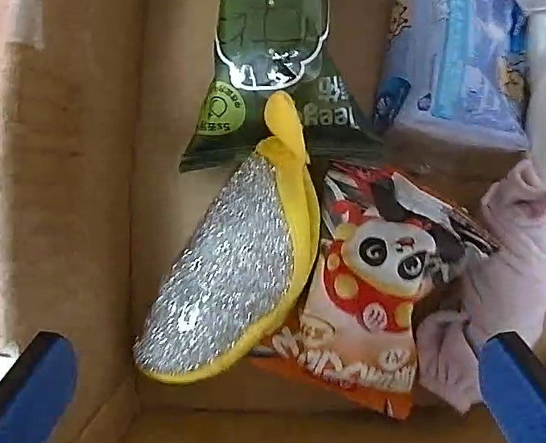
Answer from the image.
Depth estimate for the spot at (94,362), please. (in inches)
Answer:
The distance between the lens and the spot at (94,362) is 6.9 in.
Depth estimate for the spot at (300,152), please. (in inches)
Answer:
The distance between the lens and the spot at (300,152) is 6.3 in.
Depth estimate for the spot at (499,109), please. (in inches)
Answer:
The distance between the lens and the spot at (499,109) is 7.3 in.
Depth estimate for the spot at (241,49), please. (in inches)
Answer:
The distance between the lens and the spot at (241,49) is 6.7 in.
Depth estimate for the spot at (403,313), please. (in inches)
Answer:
The distance between the lens and the spot at (403,313) is 7.4 in.
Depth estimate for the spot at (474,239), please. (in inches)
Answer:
The distance between the lens and the spot at (474,239) is 7.4 in.
